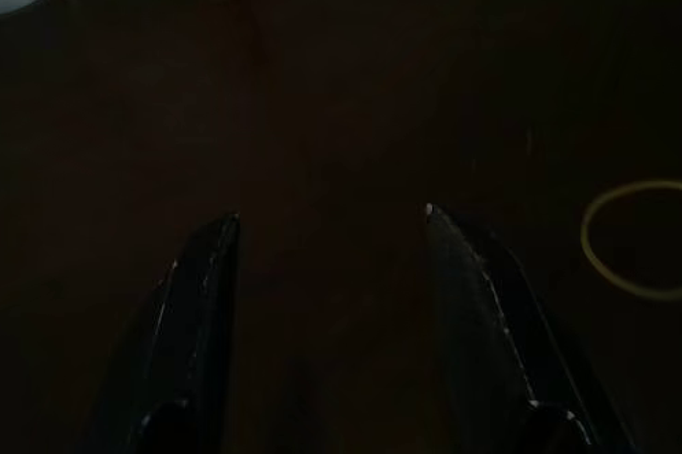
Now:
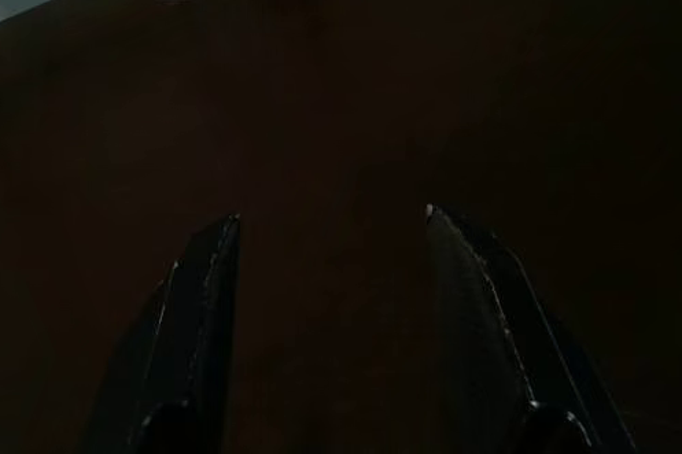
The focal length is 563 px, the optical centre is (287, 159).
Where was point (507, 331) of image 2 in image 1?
on the gripper
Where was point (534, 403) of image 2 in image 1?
on the gripper
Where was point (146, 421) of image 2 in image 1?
on the gripper
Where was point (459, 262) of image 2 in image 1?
on the gripper
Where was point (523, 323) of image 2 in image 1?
on the gripper
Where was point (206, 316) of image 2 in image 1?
on the gripper
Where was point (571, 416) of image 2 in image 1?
on the gripper
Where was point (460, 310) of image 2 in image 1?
on the gripper
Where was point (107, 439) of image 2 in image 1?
on the gripper
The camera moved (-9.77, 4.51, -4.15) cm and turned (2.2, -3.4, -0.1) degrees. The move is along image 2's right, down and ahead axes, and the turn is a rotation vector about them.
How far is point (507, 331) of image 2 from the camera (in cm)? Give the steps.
Same point in image 1: it moves with the camera, so can't triangulate
Depth by eye ≈ 7.3 cm
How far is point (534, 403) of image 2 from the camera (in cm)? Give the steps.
Same point in image 1: it moves with the camera, so can't triangulate
Depth by eye ≈ 6.5 cm
